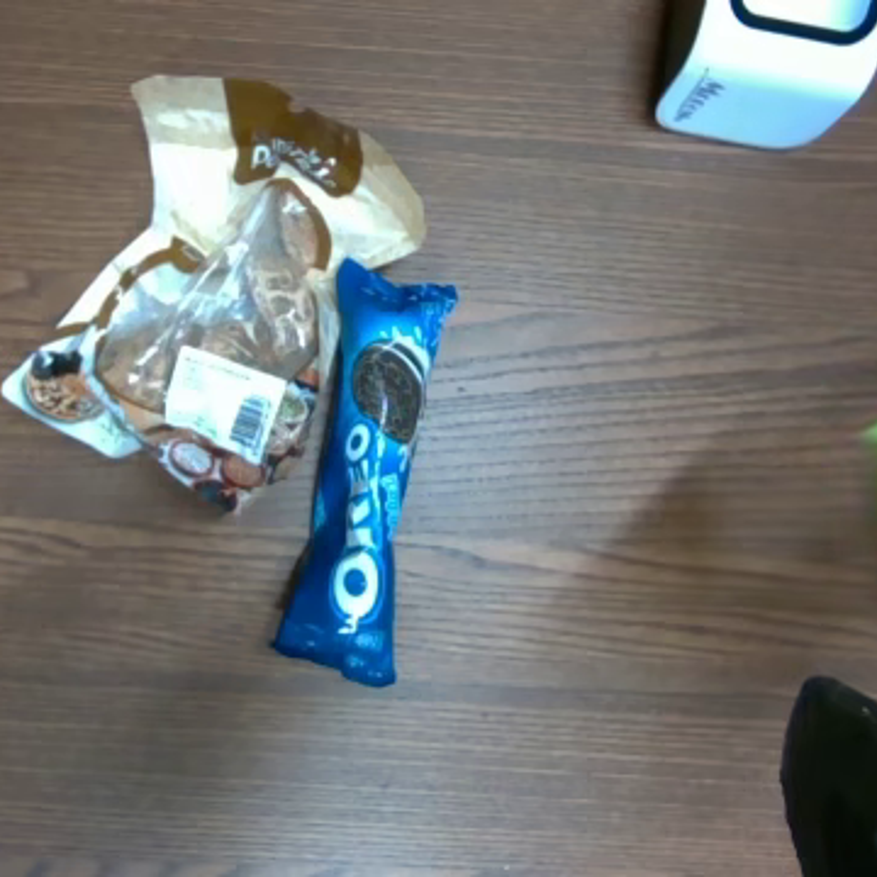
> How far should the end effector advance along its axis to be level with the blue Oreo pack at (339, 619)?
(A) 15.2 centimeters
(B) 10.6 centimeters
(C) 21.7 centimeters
C
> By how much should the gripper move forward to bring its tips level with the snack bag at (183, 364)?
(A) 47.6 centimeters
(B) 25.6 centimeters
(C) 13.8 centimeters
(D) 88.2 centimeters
B
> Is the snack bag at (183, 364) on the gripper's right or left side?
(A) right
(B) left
B
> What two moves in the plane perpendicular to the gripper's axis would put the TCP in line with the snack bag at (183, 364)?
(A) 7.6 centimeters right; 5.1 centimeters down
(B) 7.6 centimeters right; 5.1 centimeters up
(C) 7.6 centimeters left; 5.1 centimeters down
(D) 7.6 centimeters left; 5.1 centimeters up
C
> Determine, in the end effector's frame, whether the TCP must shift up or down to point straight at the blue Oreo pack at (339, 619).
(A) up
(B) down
B
